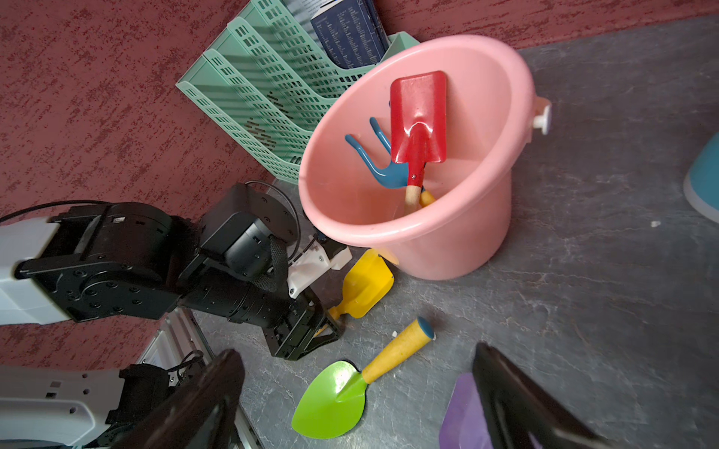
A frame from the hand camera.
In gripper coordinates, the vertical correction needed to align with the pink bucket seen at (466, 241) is 30 millimeters down.
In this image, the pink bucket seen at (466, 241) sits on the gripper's right.
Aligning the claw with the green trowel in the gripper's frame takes 27 millimeters to the left and 251 millimeters down.
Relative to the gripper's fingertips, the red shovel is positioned 70 millimeters to the right, 62 millimeters up and 246 millimeters forward.
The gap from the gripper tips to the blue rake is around 251 millimeters.
